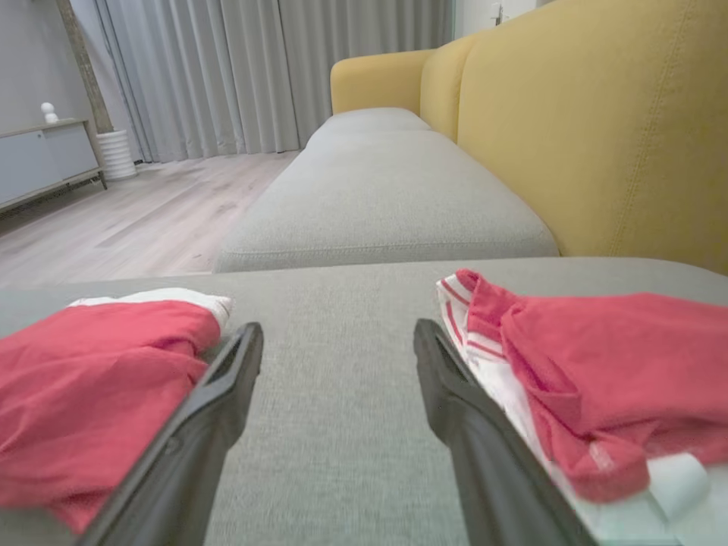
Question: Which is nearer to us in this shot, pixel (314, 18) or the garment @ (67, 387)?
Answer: The garment @ (67, 387)

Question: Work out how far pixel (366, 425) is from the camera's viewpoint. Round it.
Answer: 21 centimetres

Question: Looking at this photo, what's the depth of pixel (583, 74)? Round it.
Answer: 57 centimetres

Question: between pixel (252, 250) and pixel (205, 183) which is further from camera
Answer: Pixel (205, 183)

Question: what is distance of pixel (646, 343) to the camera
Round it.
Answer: 21 centimetres

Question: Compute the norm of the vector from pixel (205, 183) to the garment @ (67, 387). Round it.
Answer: 266 centimetres

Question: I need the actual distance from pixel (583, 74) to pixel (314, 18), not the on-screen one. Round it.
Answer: 319 centimetres

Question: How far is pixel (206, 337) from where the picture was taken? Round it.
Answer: 24 centimetres

